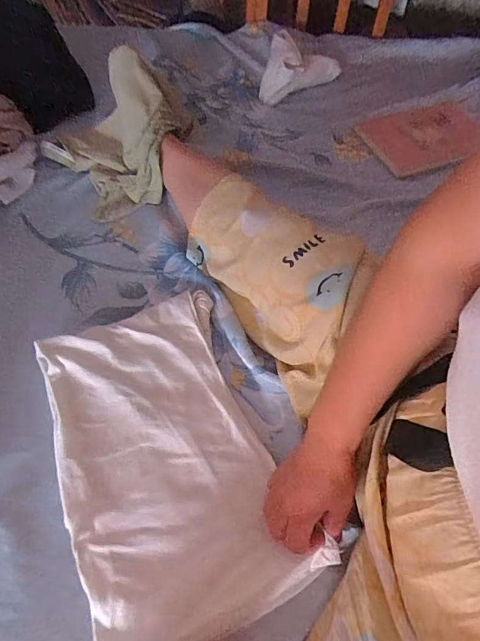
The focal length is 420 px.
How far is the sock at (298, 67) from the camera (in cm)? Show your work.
Edges: (264, 70), (341, 70)
Real span: about 17.7 cm
Span in pixels = 341 - 264 = 77 px
Distance from the camera = focal length * real span / span in pixels = 420 * 17.7 / 77 = 96.5 cm
